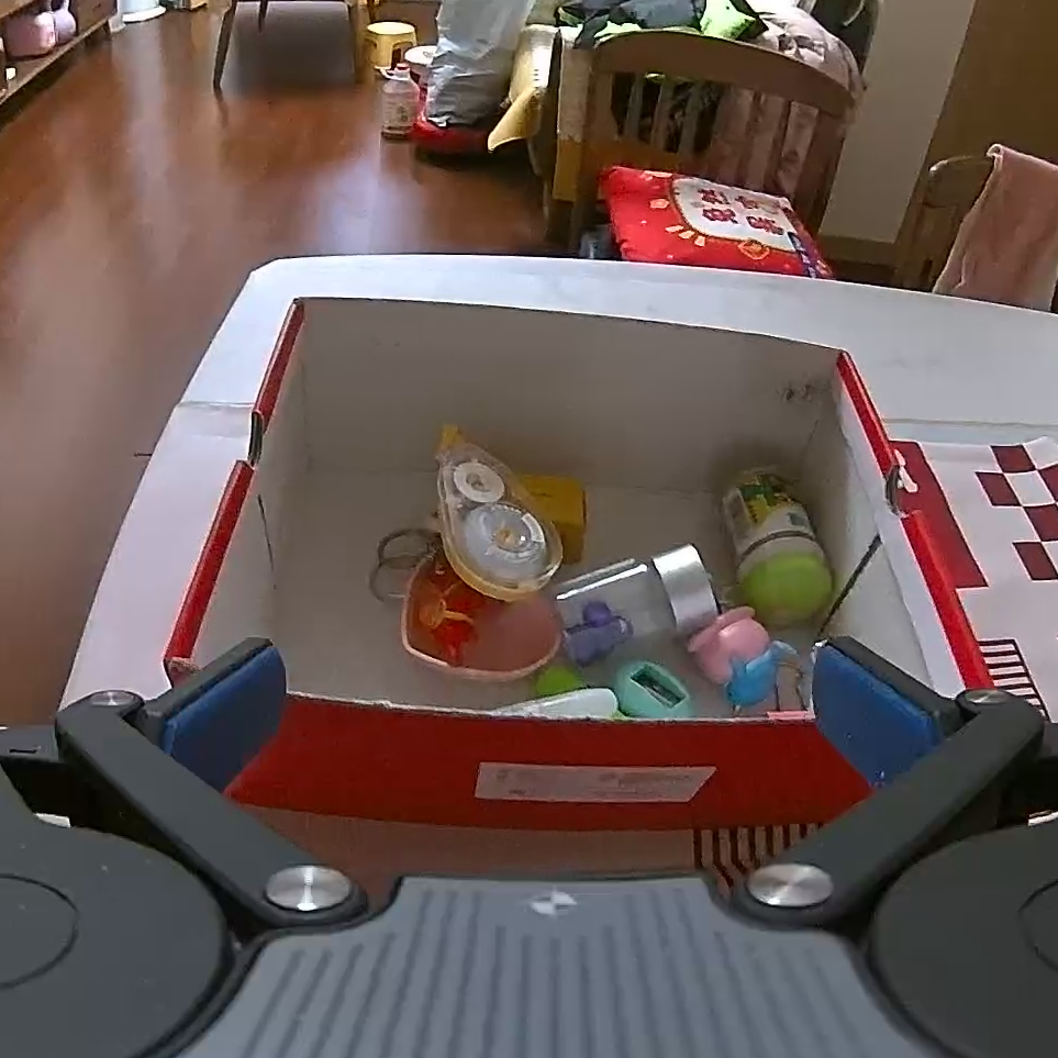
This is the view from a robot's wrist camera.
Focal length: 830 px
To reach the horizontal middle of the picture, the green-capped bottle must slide left.
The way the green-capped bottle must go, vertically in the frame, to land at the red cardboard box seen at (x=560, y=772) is down.
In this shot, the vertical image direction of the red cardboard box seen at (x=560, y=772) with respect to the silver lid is down.
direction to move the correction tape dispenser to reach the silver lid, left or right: right
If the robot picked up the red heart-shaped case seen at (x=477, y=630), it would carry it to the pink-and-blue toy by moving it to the right in the frame.
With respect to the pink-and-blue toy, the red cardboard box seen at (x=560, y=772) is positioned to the left in the frame.
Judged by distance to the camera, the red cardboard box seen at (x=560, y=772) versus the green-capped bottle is closer.
